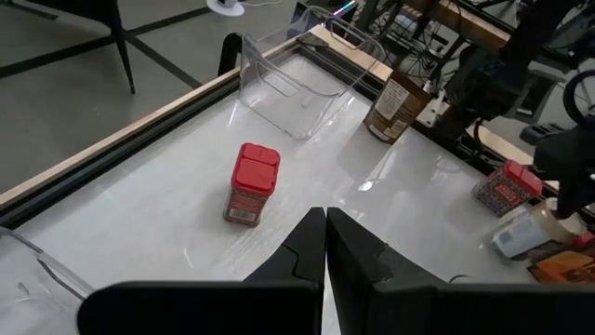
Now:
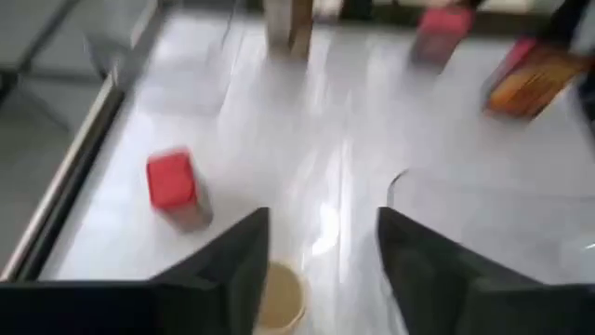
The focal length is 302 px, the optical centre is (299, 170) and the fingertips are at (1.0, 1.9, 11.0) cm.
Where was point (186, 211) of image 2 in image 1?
[249, 201]
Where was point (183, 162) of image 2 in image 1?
[273, 161]
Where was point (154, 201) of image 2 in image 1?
[235, 176]
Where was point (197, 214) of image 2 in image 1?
[256, 210]
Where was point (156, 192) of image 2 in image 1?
[240, 170]
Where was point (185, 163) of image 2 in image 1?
[275, 162]
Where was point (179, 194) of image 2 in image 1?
[259, 183]
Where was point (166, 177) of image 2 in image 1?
[255, 164]
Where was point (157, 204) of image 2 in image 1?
[236, 180]
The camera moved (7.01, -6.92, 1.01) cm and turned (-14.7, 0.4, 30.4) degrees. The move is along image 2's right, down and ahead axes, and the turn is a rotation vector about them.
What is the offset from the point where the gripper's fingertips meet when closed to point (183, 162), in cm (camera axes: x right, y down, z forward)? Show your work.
In image 1: (273, 161)
Lens distortion: small
Corrected for the turn = (273, 161) rotated by (14.7, -0.4, -30.4) degrees = (248, 101)
Shift in x = 248 - 183 = 65 px
Pixels from centre = 248 - 299 = -51 px
Depth = (focal length * move right - pixels from centre * move ahead) / shift = (302 * 7.01 - (-51) * 1.01) / 65 = (2117.02 - (-51.51)) / 65 = 2168.53 / 65 = 33.4 cm
Right of the camera = (x - centre x) * depth / focal length = (183 - 299) * 33.4 / 302 = -12.8 cm
Down from the camera = (y - centre y) * depth / focal length = (162 - 170) * 33.4 / 302 = -0.9 cm
From the fingertips = (right, down, depth) - fingertips = (-12.8, -0.9, 33.4) - (1.0, 1.9, 11.0) = (-13.8, -2.8, 22.4) cm
Between the fingers? no
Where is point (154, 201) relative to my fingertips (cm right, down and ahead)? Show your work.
In image 1: (235, 176)
Lens distortion: small
Corrected for the turn = (235, 176) rotated by (14.7, -0.4, -30.4) degrees = (224, 134)
Shift in x = 224 - 154 = 70 px
Pixels from centre = 224 - 299 = -75 px
Depth = (focal length * move right - pixels from centre * move ahead) / shift = (302 * 7.01 - (-75) * 1.01) / 70 = (2117.02 - (-75.75)) / 70 = 2192.77 / 70 = 31.3 cm
Right of the camera = (x - centre x) * depth / focal length = (154 - 299) * 31.3 / 302 = -15.0 cm
Down from the camera = (y - centre y) * depth / focal length = (201 - 170) * 31.3 / 302 = 3.2 cm
From the fingertips = (right, down, depth) - fingertips = (-15.0, 3.2, 31.3) - (1.0, 1.9, 11.0) = (-16.0, 1.3, 20.3) cm
Between the fingers? no
